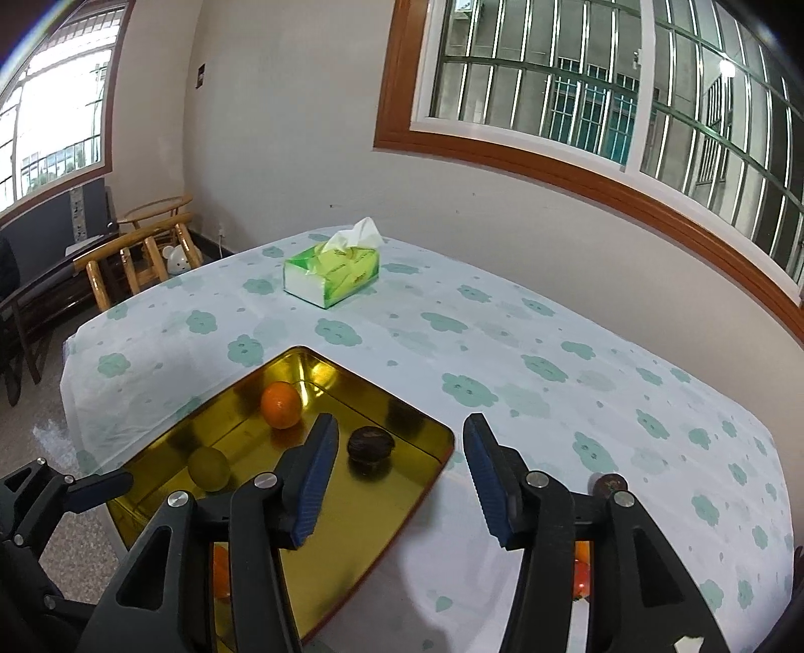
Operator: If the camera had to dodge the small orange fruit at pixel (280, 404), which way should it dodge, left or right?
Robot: right
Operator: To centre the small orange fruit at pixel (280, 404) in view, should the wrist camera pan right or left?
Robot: left
